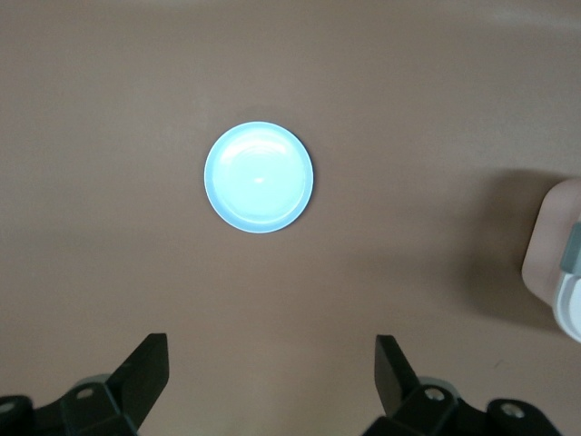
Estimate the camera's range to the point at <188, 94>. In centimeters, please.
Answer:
59.9 centimeters
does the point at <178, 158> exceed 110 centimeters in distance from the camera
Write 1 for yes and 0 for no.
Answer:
0
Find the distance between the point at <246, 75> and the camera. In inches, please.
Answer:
23.0 inches
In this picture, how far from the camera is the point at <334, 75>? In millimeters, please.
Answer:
572 millimeters
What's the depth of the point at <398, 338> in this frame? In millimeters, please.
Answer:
629 millimeters
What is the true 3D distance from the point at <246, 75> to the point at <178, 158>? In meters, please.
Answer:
0.184 meters
